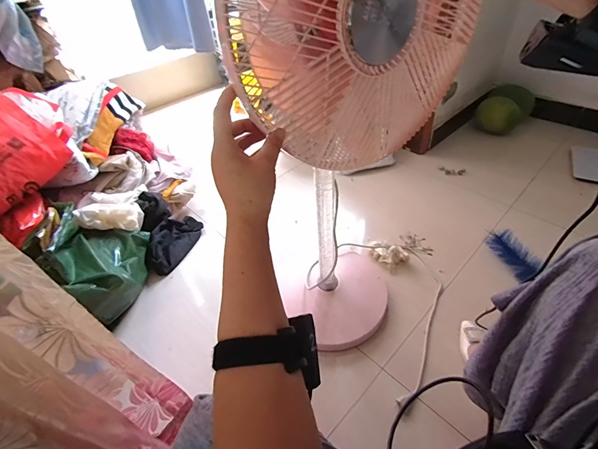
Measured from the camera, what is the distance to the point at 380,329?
895 mm

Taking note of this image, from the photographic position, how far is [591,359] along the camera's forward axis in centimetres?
38.6

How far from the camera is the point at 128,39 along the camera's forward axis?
1.717 metres

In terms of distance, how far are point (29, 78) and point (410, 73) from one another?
1521 millimetres

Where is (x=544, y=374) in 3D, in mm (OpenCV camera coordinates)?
(321, 195, 417)

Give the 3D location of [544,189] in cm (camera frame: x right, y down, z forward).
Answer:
(102.6, -14.6, 132.5)

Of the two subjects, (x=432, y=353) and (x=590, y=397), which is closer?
(x=590, y=397)

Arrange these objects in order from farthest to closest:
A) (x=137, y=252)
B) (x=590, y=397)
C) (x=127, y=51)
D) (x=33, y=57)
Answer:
(x=127, y=51), (x=33, y=57), (x=137, y=252), (x=590, y=397)

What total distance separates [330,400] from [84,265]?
0.729 metres

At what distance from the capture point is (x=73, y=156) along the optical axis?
102.2 cm

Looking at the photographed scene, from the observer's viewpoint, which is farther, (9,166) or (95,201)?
(95,201)

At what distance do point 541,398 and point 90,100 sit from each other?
149.4 cm

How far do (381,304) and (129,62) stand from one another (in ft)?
5.842

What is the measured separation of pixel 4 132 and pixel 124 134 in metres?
0.409

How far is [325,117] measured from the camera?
1.267ft

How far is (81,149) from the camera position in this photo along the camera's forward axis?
1.096 metres

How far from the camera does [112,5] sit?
5.392 ft

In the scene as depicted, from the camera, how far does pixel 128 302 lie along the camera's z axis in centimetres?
93.4

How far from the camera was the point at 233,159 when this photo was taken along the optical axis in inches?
12.52

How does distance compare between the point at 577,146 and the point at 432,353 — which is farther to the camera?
the point at 577,146

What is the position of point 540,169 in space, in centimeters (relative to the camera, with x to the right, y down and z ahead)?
(109.7, -25.2, 144.2)

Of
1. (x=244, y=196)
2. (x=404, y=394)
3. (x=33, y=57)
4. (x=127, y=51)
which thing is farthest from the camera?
(x=127, y=51)

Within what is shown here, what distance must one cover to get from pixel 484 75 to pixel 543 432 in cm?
160.5
